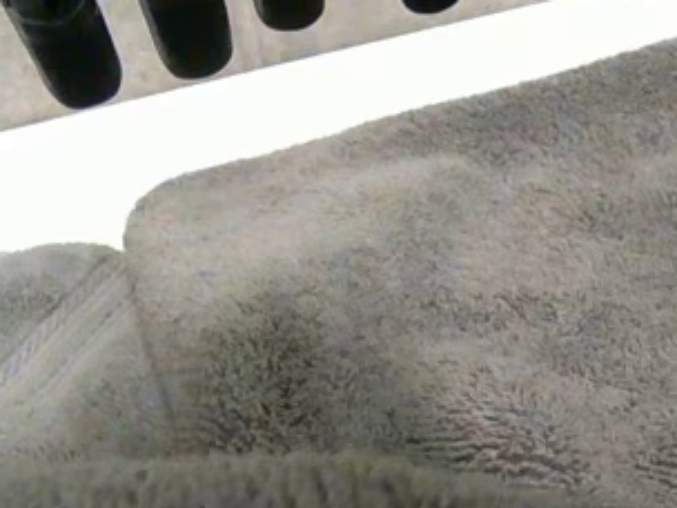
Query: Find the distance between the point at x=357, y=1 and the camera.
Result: The point at x=357, y=1 sits about 0.745m away.
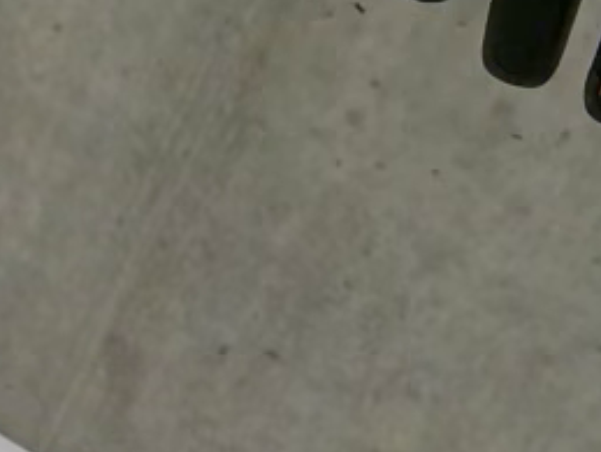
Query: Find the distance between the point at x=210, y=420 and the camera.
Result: The point at x=210, y=420 sits about 0.696m away.
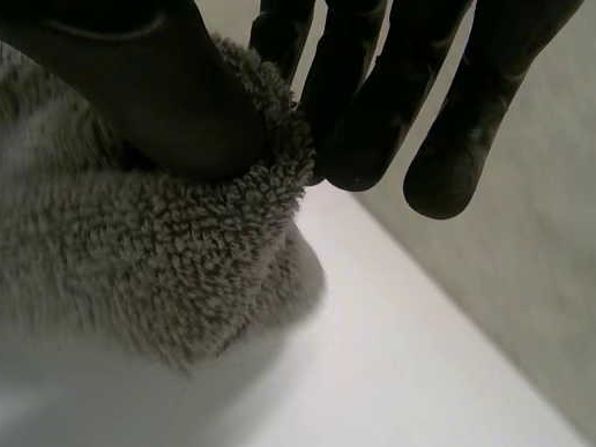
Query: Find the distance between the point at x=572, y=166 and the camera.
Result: The point at x=572, y=166 sits about 0.561m away.
